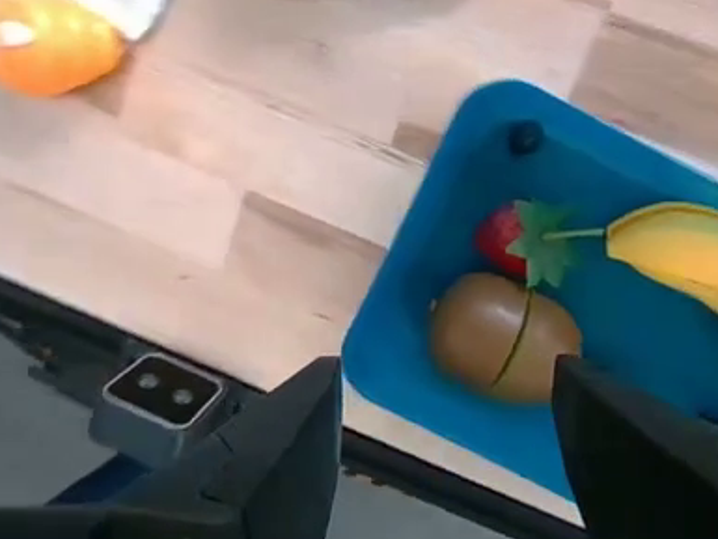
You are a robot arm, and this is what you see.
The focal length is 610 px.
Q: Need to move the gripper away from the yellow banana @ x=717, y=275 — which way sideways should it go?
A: left
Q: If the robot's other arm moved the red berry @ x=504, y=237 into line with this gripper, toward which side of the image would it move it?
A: left
